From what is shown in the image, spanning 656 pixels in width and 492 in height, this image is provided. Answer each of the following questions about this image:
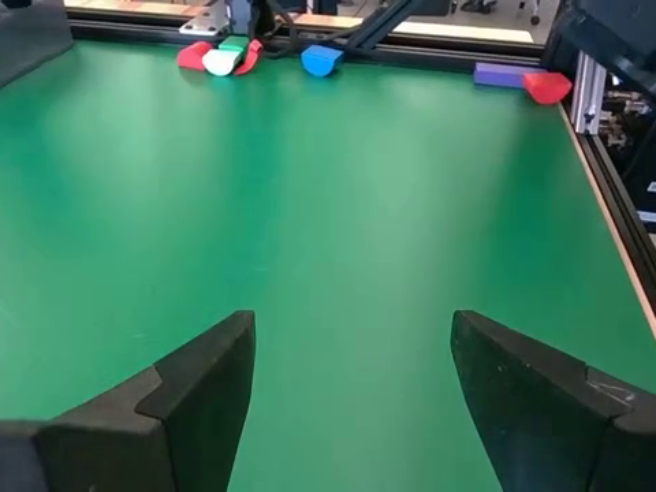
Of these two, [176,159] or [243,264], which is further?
[176,159]

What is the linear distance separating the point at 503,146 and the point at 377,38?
0.661 feet

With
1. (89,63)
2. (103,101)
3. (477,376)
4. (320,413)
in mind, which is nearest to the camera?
(477,376)

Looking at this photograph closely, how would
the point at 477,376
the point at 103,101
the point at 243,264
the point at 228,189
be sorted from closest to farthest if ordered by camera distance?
the point at 477,376
the point at 243,264
the point at 228,189
the point at 103,101

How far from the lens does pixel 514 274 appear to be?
0.918 feet

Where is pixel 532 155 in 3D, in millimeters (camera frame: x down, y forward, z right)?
(-78, 384, 175)

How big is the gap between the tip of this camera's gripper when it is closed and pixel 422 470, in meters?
0.12

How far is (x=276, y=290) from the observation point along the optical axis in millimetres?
263

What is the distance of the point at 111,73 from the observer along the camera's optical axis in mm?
488

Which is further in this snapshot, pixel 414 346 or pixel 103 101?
pixel 103 101

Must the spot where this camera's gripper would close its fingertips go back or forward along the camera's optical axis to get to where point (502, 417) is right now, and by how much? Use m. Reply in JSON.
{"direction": "back", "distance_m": 0.026}

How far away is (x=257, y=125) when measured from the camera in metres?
0.41

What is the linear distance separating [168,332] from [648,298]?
0.926ft

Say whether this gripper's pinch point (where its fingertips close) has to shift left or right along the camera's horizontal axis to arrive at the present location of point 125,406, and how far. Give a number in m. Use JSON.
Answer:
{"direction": "left", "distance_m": 0.035}

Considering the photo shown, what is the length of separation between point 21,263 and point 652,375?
14.51 inches

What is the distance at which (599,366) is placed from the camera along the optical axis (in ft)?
0.76

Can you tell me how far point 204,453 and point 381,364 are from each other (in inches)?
6.62

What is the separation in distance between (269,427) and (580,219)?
0.26 metres

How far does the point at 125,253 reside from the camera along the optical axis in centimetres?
28.1

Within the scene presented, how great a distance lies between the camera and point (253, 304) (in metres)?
0.26

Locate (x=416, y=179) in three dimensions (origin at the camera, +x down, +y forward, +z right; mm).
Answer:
(-52, 351, 69)

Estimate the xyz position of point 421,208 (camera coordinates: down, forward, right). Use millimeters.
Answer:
(-27, 325, 68)

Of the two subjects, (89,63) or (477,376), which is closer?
(477,376)

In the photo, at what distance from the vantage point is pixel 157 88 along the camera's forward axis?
0.46 m

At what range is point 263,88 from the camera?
46.5 cm

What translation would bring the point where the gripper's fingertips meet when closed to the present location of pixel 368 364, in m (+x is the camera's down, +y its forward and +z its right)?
(0.041, 0.120, 0.014)

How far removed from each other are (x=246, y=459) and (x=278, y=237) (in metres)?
0.15
